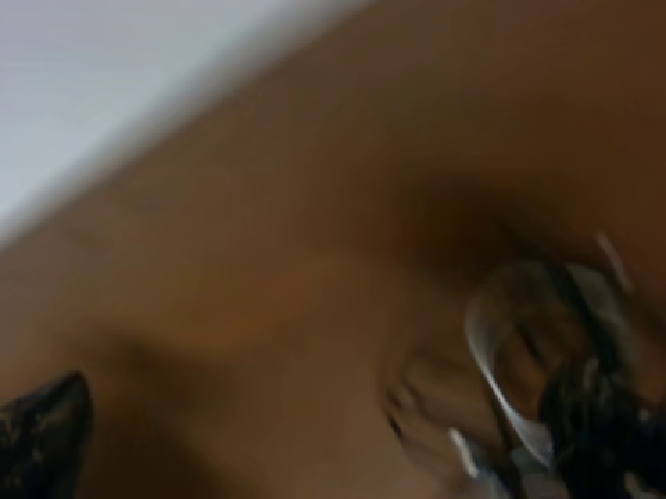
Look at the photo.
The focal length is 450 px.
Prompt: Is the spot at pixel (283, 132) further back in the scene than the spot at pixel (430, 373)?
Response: Yep.

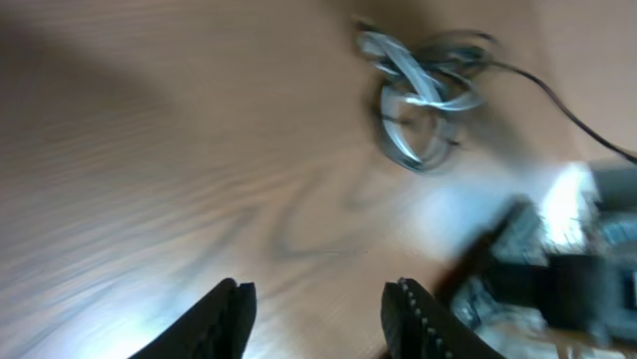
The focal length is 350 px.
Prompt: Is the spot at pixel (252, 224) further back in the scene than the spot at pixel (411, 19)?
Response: Nope.

